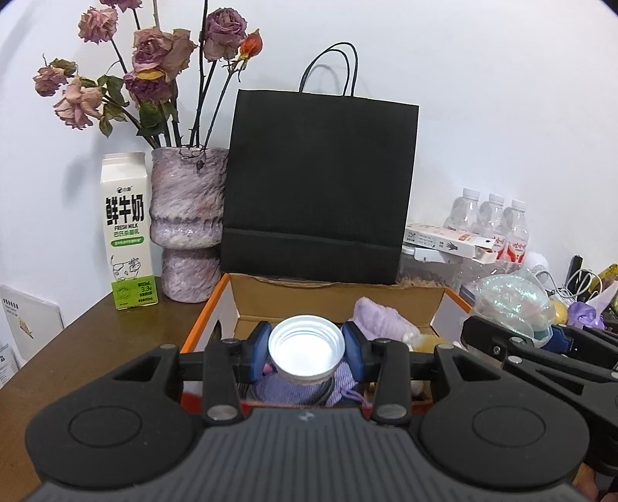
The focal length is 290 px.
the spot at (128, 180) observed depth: 34.1 cm
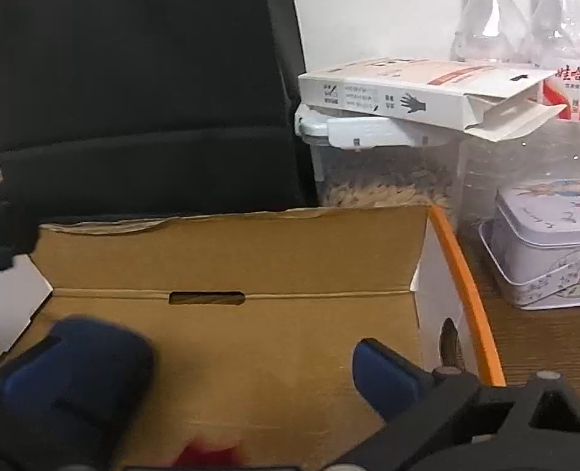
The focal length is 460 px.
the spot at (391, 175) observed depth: 30.7 cm
